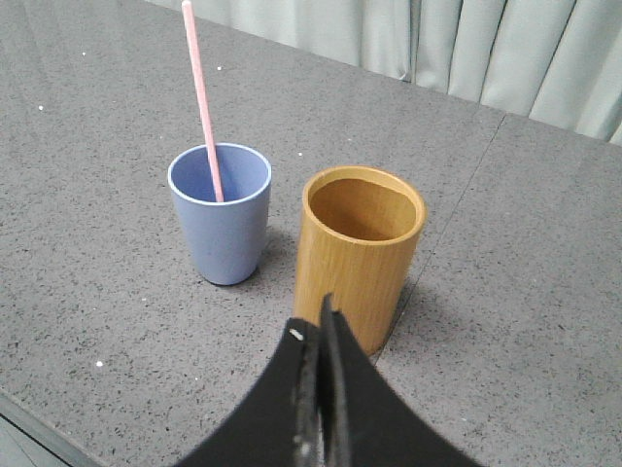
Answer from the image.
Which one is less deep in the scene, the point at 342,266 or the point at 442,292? It's the point at 342,266.
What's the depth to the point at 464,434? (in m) I'd estimate 0.338 m.
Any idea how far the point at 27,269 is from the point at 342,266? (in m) Somewhere around 0.291 m.
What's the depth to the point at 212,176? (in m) Approximately 0.407 m.
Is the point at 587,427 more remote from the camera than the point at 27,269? nope
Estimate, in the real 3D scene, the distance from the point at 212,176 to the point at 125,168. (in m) About 0.177 m, straight-line.
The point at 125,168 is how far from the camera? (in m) I'd say 0.534 m.
